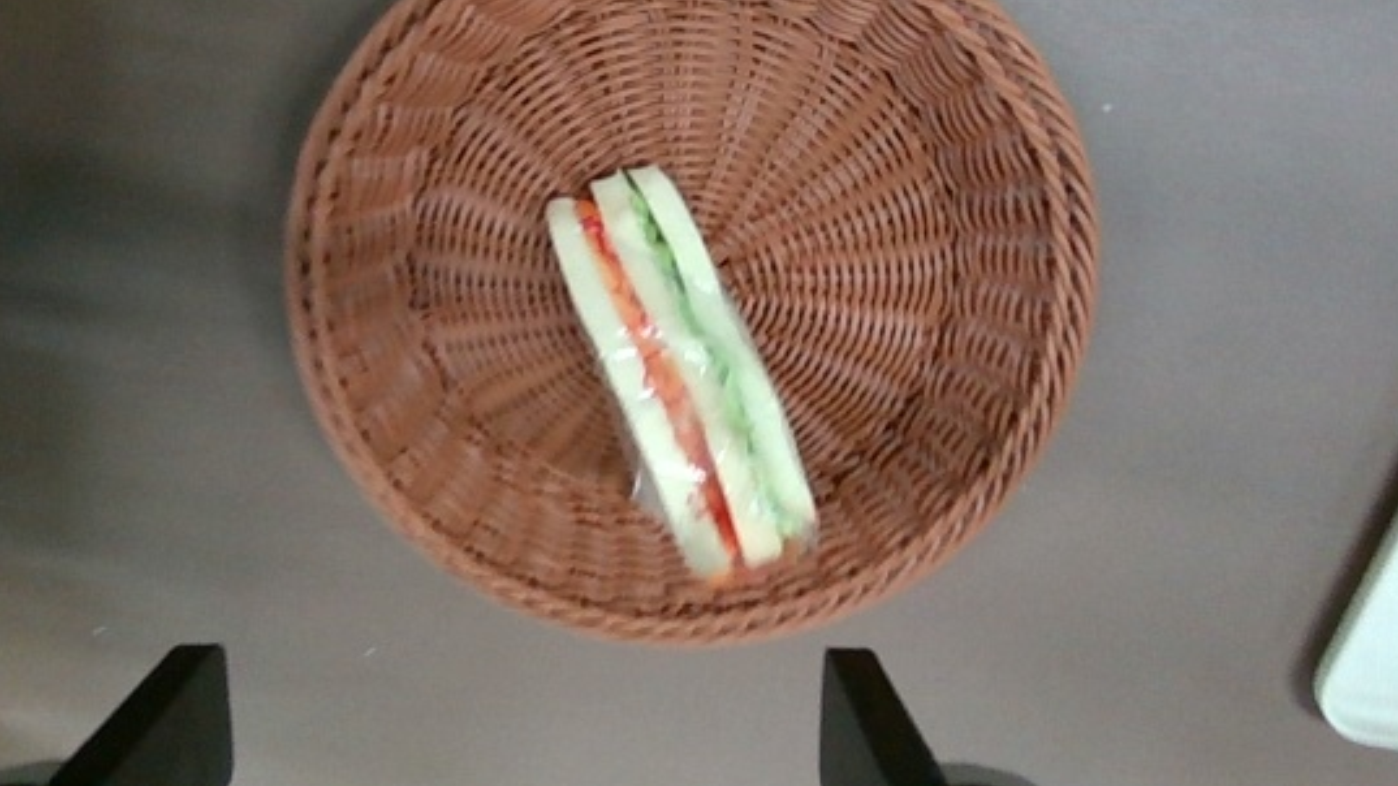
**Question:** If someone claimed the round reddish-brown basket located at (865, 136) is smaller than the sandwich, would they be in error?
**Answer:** yes

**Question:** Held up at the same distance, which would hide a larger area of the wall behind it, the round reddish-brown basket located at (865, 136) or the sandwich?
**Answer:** the round reddish-brown basket

